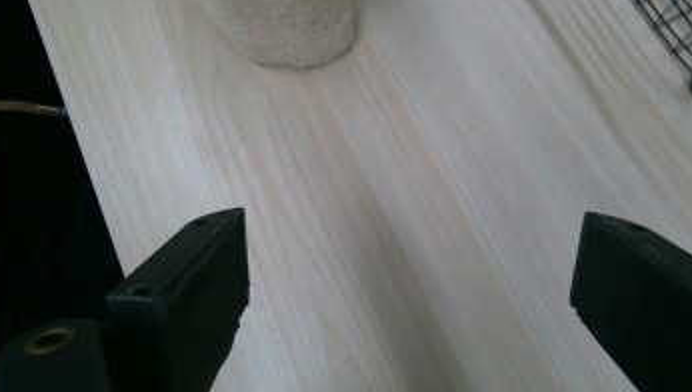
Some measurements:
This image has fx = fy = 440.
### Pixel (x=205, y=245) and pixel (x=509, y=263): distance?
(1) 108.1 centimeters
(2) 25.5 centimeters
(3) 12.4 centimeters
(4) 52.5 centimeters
3

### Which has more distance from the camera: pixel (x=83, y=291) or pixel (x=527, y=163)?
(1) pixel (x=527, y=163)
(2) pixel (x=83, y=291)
2

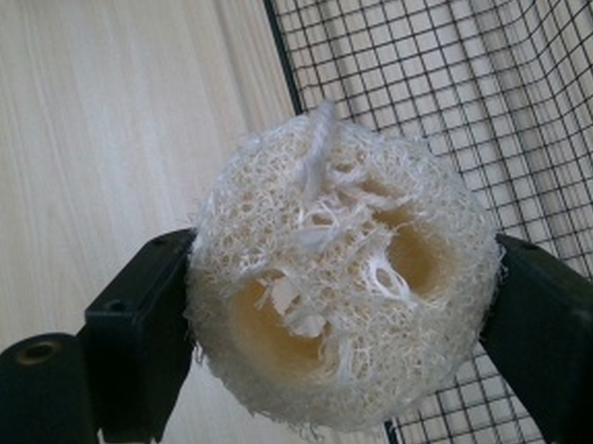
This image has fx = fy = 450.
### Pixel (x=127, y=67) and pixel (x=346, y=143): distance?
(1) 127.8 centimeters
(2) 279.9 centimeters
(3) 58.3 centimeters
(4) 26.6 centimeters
4

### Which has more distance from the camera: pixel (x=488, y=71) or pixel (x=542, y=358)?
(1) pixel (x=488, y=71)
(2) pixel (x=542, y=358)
1

